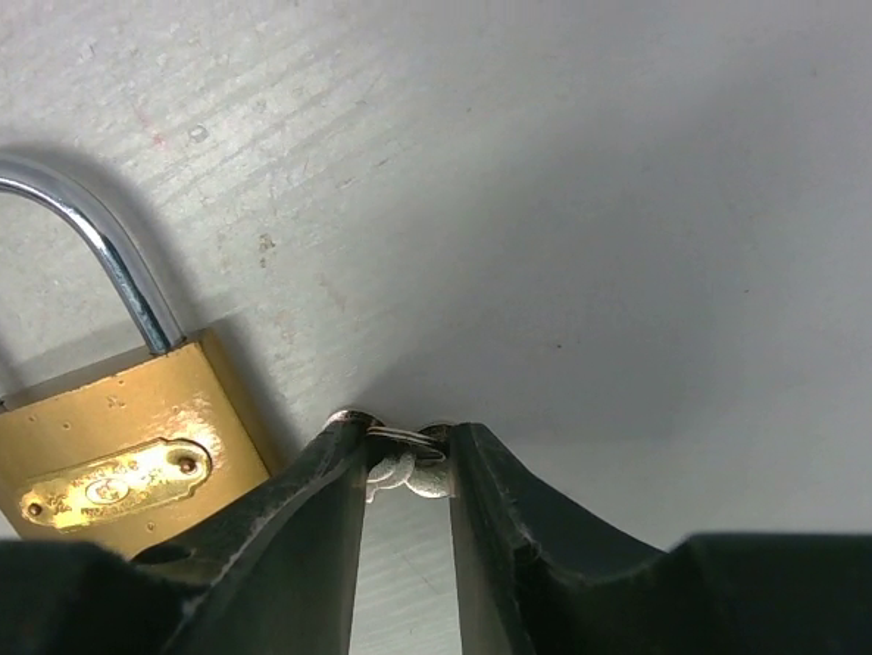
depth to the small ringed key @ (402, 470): 155 mm
